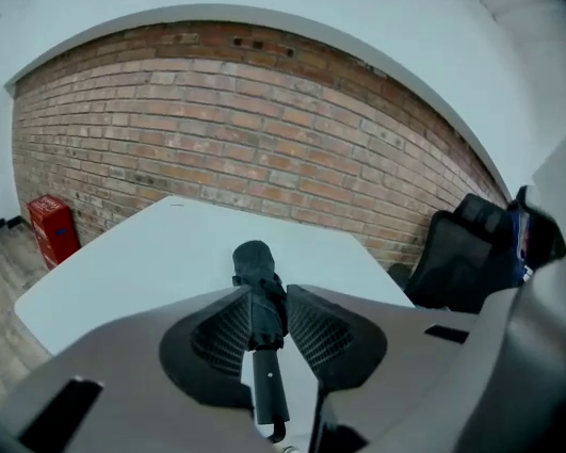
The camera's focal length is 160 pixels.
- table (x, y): x=139, y=268
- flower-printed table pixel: not in this picture
